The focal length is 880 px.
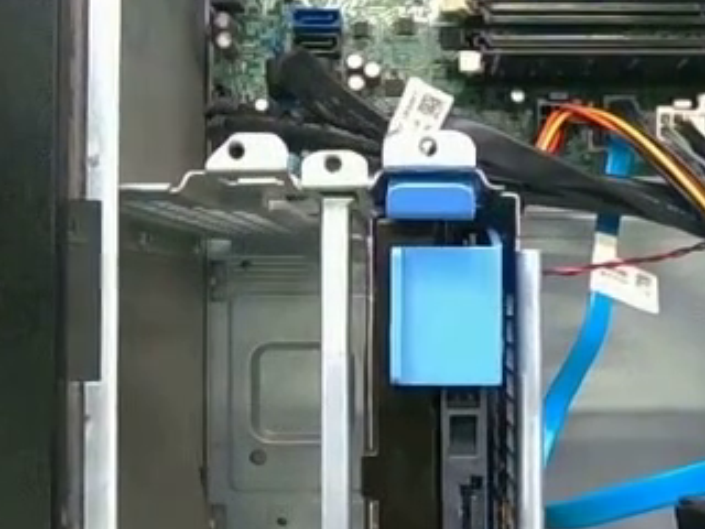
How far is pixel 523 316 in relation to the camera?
0.565 ft

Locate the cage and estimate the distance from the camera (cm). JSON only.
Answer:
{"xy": [263, 386], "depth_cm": 32.2}

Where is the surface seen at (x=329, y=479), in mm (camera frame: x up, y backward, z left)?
(-41, -167, 4)

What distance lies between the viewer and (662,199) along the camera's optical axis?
0.248 m

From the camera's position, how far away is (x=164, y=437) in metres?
0.265

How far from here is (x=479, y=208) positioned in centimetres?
16.8

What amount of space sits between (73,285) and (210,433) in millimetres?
175

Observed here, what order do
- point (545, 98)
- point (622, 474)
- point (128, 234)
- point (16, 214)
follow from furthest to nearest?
point (622, 474), point (545, 98), point (128, 234), point (16, 214)

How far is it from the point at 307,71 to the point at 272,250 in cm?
8.1

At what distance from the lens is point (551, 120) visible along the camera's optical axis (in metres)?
0.269

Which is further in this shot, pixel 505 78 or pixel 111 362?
pixel 505 78

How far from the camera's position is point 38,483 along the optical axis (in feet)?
0.499

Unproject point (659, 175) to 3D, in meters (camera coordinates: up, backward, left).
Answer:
(0.028, -0.262, -0.095)

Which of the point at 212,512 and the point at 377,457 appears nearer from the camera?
the point at 377,457

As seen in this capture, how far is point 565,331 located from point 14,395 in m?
0.206

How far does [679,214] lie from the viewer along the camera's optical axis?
0.248 metres

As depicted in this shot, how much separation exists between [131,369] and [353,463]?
9.1cm

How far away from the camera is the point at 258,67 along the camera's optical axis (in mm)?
310
